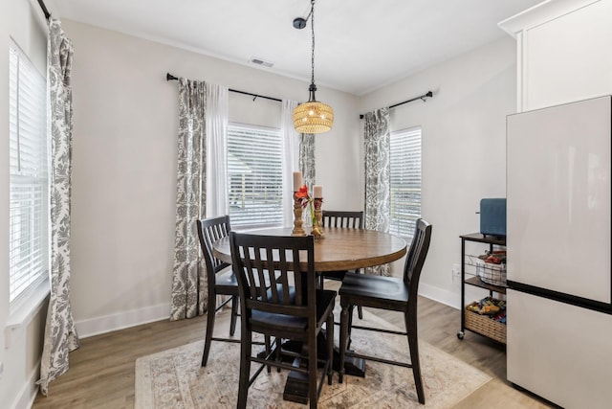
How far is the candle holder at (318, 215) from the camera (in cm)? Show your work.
Edges: (317, 198), (318, 238)
True span ≈ 31.3 cm
Span in pixels = √((318 - 317)² + (238 - 198)²) = 40 px
Focal length ≈ 290 px
Depth = focal length · true span / span in pixels = 290 · 31.3 / 40 = 226.9 cm
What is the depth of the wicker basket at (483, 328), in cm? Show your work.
Edges: (465, 318), (506, 334)
True span ≈ 35.3 cm
Span in pixels = √((506 - 465)² + (334 - 318)²) = 44 px
Depth = focal length · true span / span in pixels = 290 · 35.3 / 44 = 232.7 cm
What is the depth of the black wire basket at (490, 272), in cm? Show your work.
Edges: (476, 269), (506, 276)
True span ≈ 23.9 cm
Span in pixels = √((506 - 476)² + (276 - 269)²) = 31 px
Depth = focal length · true span / span in pixels = 290 · 23.9 / 31 = 223.6 cm
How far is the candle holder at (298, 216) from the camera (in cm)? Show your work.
Edges: (295, 192), (295, 235)
True span ≈ 32.3 cm
Span in pixels = 235 - 192 = 43 px
Depth = focal length · true span / span in pixels = 290 · 32.3 / 43 = 217.8 cm
